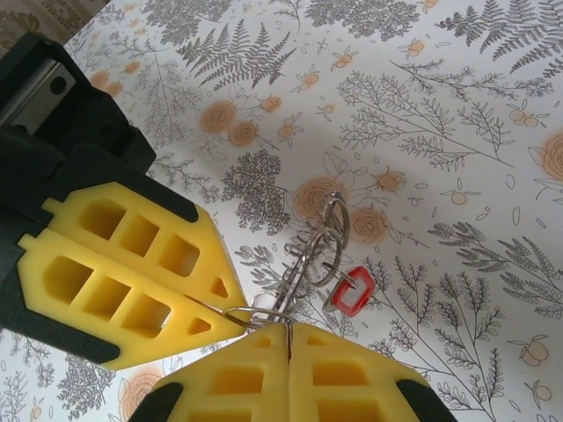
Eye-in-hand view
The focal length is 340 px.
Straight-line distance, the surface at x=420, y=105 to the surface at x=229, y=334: 24.4 cm.
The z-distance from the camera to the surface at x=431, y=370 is 19.8 cm.
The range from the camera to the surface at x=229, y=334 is 10.2 cm.
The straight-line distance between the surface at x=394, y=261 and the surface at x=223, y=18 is 35.5 cm.
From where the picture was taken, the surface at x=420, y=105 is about 27.3 cm away.
